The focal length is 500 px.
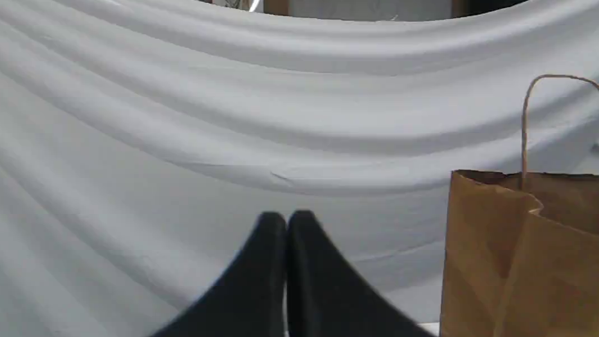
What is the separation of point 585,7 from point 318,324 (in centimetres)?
128.7

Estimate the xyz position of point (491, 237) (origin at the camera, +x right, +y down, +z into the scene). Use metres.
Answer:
(0.145, 0.052, 0.396)

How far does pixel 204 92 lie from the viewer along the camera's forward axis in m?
1.09

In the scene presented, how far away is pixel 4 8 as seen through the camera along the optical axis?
102.0cm

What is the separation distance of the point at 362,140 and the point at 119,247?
598 mm

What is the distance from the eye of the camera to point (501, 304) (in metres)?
0.36

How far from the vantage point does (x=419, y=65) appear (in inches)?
44.65

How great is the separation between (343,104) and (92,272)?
2.235ft

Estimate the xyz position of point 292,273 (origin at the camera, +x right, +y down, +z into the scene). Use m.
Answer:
(-0.001, 0.019, 0.096)

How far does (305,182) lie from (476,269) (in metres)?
0.76

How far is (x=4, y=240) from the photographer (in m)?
1.12

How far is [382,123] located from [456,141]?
0.18 metres

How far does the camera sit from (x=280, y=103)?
1.12 m

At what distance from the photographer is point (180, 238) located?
116.3 cm

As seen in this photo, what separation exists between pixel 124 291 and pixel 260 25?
0.68m

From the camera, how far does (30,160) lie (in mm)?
1088

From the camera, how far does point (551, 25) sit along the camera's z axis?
1.13 metres

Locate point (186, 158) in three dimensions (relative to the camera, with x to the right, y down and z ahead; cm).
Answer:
(-25.1, -2.3, 111.9)
